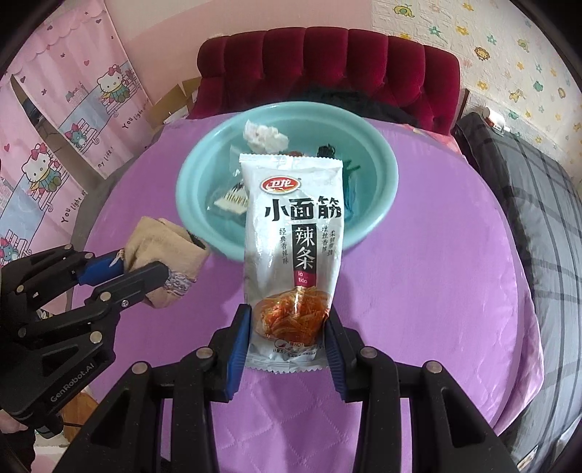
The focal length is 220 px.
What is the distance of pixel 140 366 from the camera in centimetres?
6.2

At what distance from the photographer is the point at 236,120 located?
287 millimetres

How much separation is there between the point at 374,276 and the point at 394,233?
68 mm

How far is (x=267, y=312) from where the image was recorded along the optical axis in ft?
0.351

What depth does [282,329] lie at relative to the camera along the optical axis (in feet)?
0.342

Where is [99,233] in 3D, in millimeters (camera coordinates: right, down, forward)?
(-377, -38, 333)

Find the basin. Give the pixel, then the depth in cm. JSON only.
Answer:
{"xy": [382, 203], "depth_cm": 19.0}

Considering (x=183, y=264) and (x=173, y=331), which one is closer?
(x=183, y=264)

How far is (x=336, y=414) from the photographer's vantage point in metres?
0.190

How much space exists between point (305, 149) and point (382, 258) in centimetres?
20.7

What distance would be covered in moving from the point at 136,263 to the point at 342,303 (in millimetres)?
208

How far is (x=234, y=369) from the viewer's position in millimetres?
75

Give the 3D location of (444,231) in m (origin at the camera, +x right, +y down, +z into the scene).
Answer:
(0.221, -0.029, 0.257)

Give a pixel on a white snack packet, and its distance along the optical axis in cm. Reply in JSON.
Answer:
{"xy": [291, 233], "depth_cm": 11.8}

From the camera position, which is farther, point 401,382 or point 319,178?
point 319,178

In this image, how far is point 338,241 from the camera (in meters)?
0.114

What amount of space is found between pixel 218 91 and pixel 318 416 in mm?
1197

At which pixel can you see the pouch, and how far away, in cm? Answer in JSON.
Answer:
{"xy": [163, 254], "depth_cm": 11.8}

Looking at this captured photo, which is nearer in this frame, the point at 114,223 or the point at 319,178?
the point at 319,178

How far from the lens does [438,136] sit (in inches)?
14.61
